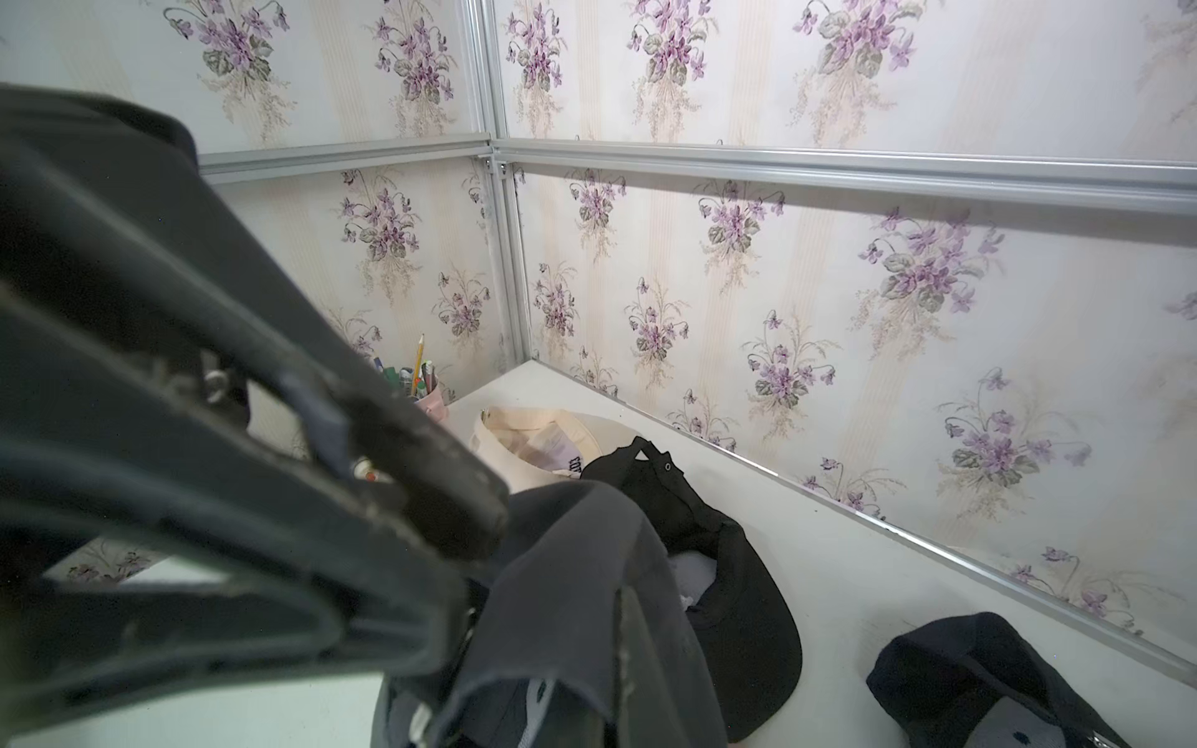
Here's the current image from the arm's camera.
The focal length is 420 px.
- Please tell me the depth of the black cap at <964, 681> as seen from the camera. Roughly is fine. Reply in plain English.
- That's 36 cm.
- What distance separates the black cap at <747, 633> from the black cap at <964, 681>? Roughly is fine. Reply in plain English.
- Somewhere around 18 cm.
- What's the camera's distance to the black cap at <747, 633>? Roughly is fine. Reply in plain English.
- The depth is 40 cm.
